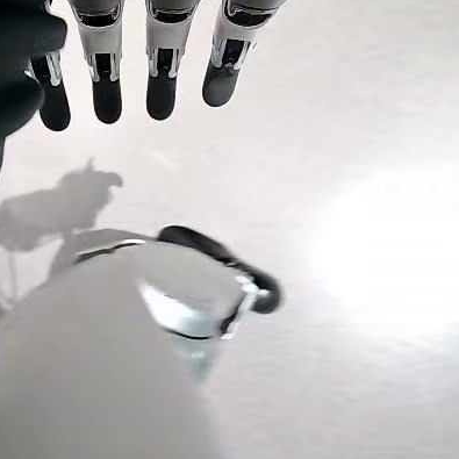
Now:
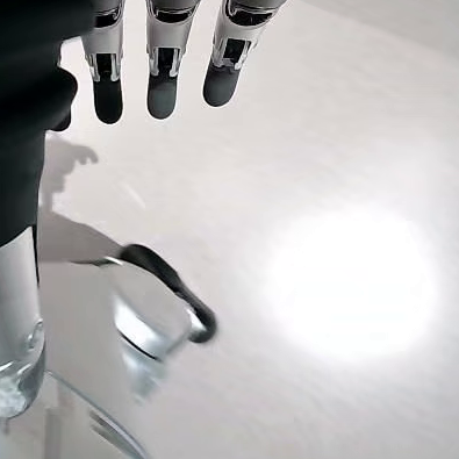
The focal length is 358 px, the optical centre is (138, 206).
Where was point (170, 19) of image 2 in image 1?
on the gripper
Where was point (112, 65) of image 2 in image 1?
on the gripper
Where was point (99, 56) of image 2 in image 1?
on the gripper
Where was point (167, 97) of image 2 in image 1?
on the gripper
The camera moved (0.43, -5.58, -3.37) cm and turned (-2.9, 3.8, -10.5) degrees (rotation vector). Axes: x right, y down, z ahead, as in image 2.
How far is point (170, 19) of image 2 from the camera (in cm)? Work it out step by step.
Match in image 1: it moves with the camera, so can't triangulate
Depth by eye ≈ 12.2 cm
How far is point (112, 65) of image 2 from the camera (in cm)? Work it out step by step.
Match in image 1: it moves with the camera, so can't triangulate
Depth by eye ≈ 13.7 cm
